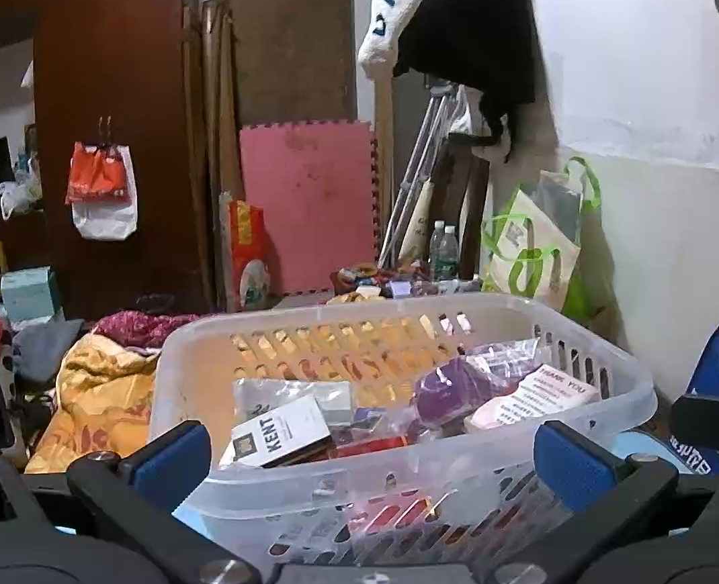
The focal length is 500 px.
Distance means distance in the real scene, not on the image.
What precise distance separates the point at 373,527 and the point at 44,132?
247.1 cm

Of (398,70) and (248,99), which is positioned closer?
(398,70)

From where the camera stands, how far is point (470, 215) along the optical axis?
1586 millimetres

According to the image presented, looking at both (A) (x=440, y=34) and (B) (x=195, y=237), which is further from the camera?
(B) (x=195, y=237)

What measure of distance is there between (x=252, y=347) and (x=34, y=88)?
2.360 metres

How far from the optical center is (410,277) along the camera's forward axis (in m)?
1.727

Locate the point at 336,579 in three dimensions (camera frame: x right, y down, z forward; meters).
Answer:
(-0.003, 0.039, 0.059)

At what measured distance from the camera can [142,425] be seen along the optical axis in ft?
2.683

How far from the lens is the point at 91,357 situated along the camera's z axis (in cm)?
108.9

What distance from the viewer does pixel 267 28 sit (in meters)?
2.473

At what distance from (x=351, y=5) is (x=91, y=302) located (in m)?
2.129

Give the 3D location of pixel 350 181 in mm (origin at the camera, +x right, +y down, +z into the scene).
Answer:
(-52, -616, 2748)

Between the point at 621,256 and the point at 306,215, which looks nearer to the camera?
the point at 621,256

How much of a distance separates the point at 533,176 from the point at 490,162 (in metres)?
0.161

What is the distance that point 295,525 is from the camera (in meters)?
0.214

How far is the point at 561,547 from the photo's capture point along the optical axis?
6.5cm

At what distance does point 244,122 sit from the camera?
260.5 centimetres

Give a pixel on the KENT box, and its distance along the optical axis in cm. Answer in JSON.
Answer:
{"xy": [277, 432], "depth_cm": 28.1}
